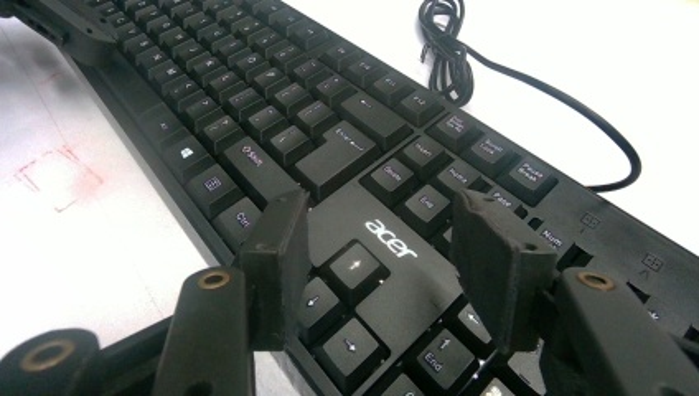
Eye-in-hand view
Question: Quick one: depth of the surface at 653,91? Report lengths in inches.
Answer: 8.2

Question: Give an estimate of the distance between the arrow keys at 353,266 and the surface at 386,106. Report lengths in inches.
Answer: 3.5

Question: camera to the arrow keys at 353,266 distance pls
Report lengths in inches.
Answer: 5.0

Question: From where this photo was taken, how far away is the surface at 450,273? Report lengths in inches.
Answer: 5.0

